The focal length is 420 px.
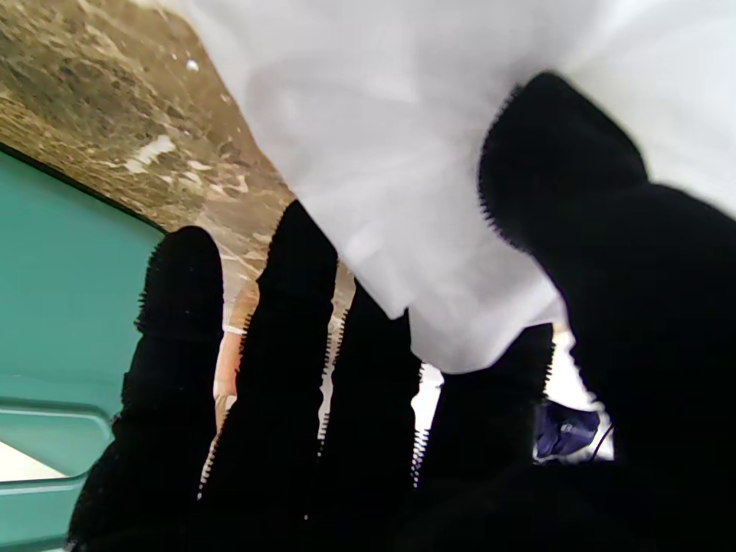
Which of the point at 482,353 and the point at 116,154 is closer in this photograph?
the point at 482,353

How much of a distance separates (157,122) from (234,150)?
0.080 ft

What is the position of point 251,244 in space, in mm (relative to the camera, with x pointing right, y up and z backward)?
(-63, 17, -224)

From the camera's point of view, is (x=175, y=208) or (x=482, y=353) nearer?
(x=482, y=353)

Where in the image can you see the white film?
(406, 192)

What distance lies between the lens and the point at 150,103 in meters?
0.118

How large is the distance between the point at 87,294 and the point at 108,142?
0.240 feet

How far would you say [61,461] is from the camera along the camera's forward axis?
0.162m

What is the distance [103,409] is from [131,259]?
0.070m

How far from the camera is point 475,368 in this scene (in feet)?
0.315

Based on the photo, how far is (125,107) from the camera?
0.122 meters

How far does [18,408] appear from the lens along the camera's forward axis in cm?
14.9

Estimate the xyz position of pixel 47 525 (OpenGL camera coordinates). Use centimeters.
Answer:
(-12.5, -9.8, -15.6)

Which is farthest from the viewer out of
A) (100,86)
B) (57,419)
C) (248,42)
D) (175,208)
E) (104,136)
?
(175,208)

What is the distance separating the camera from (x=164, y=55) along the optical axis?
0.323 ft

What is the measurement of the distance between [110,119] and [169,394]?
9.2 centimetres

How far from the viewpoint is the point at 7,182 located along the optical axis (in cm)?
15.6

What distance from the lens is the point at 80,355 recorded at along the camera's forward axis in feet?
0.567
